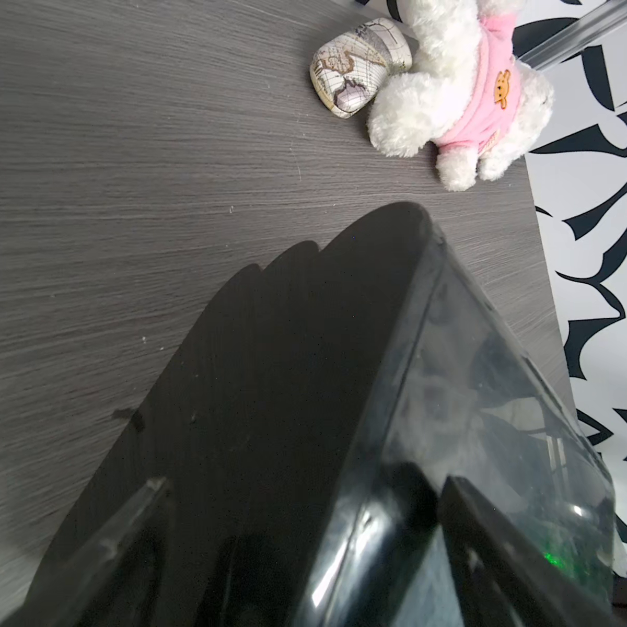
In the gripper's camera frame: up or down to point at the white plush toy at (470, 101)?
up
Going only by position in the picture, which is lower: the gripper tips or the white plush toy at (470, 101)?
the gripper tips
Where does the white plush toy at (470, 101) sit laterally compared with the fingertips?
193 millimetres to the right
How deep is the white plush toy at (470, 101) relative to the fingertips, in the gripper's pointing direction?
~389 millimetres
